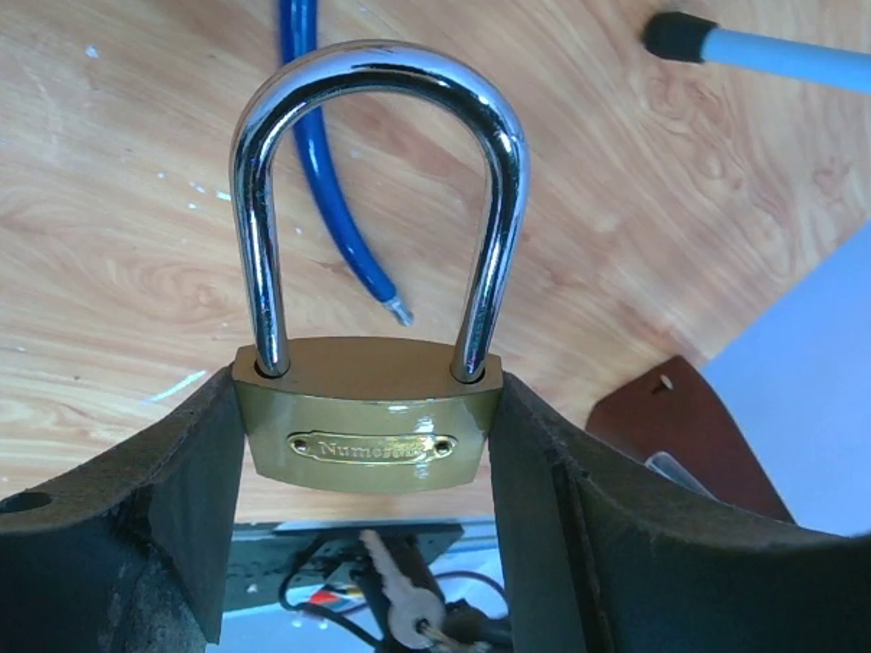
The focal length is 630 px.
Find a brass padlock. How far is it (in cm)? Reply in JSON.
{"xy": [366, 408], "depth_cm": 12.5}
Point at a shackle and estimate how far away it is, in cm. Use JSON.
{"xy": [357, 67], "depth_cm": 9.2}
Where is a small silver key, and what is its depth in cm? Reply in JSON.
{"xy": [416, 608], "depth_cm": 50.7}
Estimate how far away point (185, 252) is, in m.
0.247
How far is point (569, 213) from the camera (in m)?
0.349
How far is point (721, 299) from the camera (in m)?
0.545
